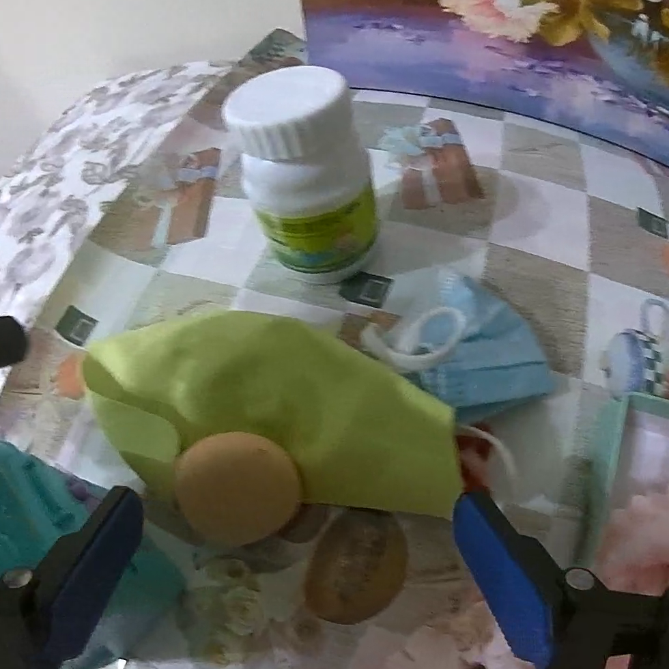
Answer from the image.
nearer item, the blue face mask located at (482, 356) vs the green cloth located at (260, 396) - The blue face mask
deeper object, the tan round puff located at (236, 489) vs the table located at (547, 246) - The table
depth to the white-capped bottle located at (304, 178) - 0.151 m
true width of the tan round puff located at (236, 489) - 0.047 m
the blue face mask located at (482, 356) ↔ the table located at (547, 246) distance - 0.112 m
